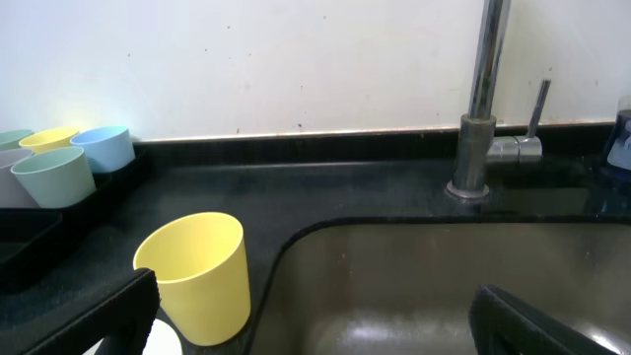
to reach the yellow cup seen at <193, 250> do the jaws go right?

No.

Is the faucet seen at <483, 148> leftward or rightward of the gripper?

Right.

Tell me the sideways distance I'd have to cover to line up with the black tray seen at <49, 241>. In centimeters, please.

28.6 centimetres to the left.

